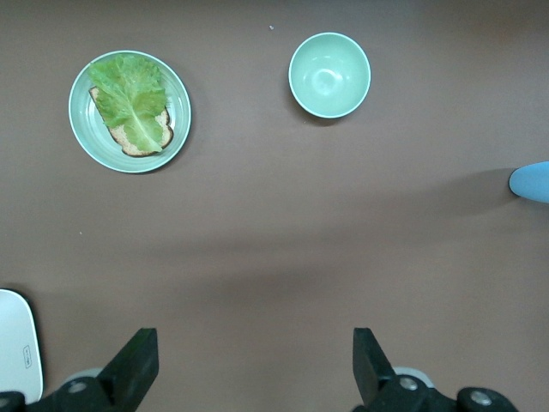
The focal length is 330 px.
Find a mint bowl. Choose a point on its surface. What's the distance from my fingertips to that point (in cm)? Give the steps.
Where the fingertips would meet: pixel (256, 335), depth ≈ 16.4 cm
Mint bowl: pixel (330, 74), depth ≈ 57.3 cm
Ahead = object depth - fingertip depth = 57.3 - 16.4 = 40.9 cm
Right of the fingertips ≈ 10.3 cm
Down from the fingertips ≈ -29.6 cm
Total distance = √(ahead² + right² + down²) = √(40.9² + 10.3² + (-29.6)²) = 51.5 cm
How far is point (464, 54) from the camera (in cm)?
59.9
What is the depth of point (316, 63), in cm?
56.5
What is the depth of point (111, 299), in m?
0.61
